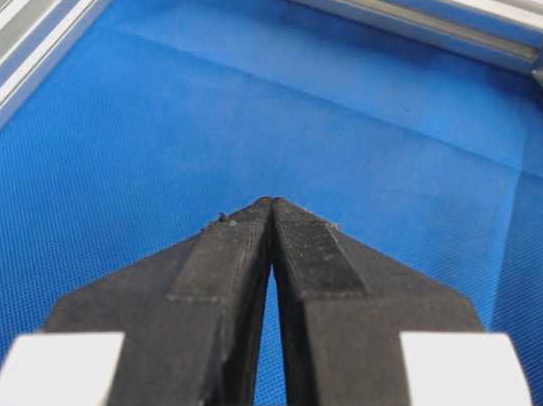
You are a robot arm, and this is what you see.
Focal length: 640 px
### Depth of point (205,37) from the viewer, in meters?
Close to 0.307 meters.

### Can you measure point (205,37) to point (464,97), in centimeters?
Approximately 12.6 centimeters.

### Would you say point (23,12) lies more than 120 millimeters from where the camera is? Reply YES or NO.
YES

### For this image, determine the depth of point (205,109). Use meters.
Depth: 0.282 meters.

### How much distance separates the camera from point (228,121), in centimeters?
Around 27.9 centimeters.

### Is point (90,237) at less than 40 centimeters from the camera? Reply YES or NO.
YES

